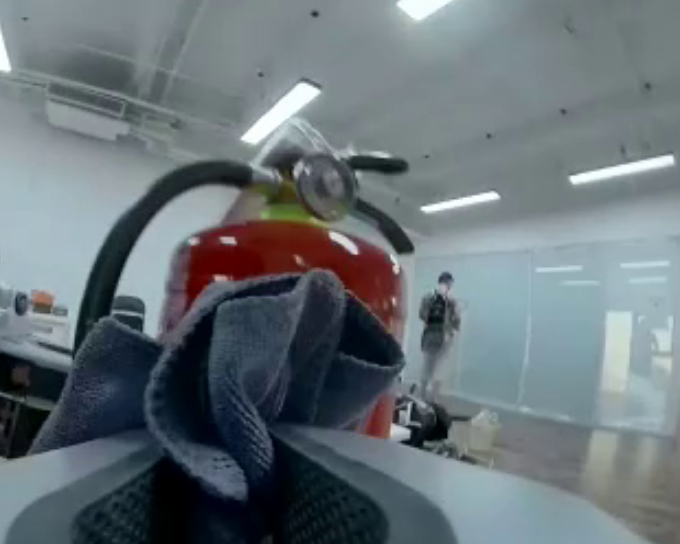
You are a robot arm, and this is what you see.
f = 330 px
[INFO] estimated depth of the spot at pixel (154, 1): 6.8 ft
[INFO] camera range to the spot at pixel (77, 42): 7.5 ft
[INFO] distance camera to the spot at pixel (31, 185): 9.1 ft
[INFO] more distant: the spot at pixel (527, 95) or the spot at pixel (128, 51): The spot at pixel (527, 95)
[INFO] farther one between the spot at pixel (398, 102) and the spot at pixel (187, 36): The spot at pixel (398, 102)
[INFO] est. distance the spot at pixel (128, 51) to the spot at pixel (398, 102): 10.6 ft
